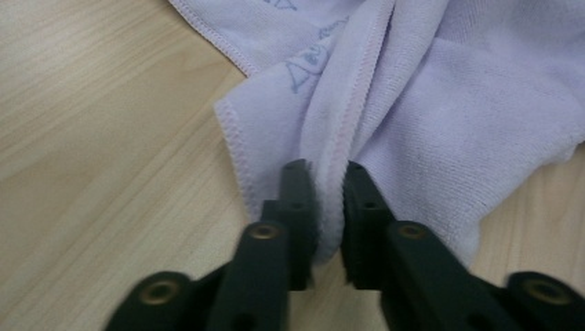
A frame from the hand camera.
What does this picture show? A black robotic gripper is pinching a fold of a pale lavender cloth that lies on a light wood-grain surface.
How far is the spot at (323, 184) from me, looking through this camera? 9.6 cm
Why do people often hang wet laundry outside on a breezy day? Moving air helps the water evaporate, so the laundry dries faster.
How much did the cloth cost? Can't tell from the photo.
